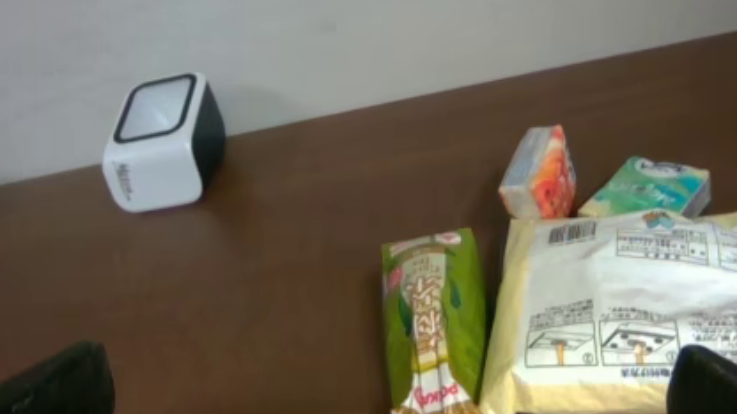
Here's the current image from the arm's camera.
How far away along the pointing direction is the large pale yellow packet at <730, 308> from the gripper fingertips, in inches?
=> 5.0
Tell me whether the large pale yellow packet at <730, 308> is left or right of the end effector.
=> right
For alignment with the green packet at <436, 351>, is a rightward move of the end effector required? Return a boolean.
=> true
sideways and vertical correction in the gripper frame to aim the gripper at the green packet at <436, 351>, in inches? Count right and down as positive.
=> [0.8, 4.3]
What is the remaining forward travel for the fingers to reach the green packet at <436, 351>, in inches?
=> 4.9
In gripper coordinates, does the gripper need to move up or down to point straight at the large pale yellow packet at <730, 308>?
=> down
